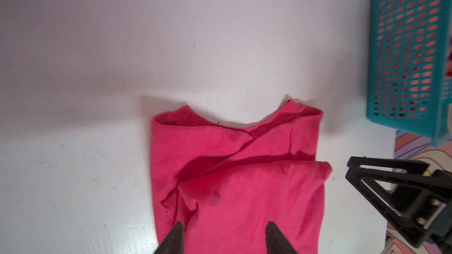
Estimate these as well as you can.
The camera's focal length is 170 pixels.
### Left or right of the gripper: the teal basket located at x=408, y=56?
right

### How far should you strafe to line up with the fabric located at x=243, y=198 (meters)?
right by 0.022 metres

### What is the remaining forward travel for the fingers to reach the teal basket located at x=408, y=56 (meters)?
0.249 metres

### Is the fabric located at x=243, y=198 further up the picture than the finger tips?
yes

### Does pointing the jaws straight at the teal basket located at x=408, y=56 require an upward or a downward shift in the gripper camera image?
up

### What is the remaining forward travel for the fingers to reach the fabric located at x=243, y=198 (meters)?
0.076 metres

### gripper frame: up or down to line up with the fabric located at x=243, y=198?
down

